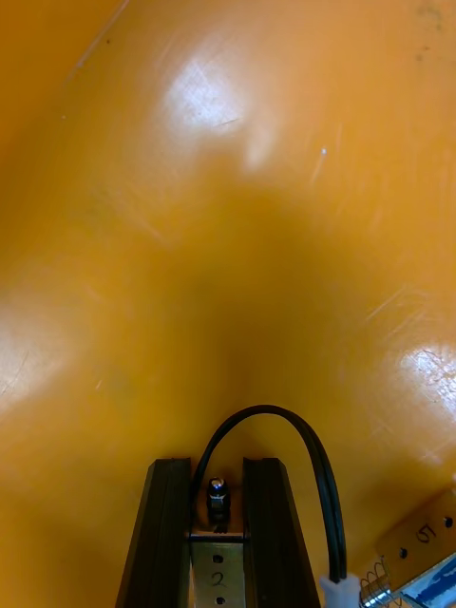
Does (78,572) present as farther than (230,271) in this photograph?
Yes

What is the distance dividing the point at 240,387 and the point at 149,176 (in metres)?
0.05

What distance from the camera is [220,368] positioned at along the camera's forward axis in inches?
3.63

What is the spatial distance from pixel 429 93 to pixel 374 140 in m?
0.01

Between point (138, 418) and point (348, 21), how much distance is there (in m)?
0.10

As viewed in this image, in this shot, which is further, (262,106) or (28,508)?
(28,508)

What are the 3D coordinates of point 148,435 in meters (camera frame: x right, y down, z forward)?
(-0.018, 0.037, 0.097)

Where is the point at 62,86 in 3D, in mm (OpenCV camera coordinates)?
(-32, -43, 76)

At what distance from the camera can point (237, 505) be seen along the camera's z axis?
0.10 metres

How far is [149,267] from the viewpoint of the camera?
86 mm

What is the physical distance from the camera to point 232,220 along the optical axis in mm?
83

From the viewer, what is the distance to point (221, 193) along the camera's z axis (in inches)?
3.21

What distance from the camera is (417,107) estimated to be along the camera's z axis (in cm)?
7.7

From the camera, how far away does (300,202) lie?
0.269 feet

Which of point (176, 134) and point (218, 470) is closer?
point (176, 134)

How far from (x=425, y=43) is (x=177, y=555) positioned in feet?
0.37

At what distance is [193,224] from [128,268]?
1.8 cm

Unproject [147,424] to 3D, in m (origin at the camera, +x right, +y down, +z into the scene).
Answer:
(-0.018, 0.034, 0.097)

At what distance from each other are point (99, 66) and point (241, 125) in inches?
1.23

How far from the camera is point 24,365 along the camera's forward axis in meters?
0.09

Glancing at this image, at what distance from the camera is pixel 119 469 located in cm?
10.0
